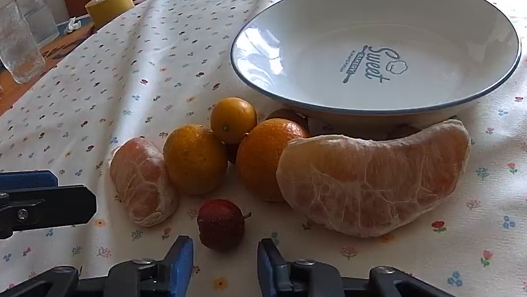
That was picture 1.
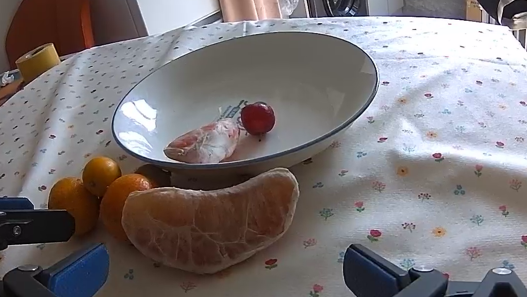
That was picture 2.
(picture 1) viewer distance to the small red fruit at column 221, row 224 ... 17.1 cm.
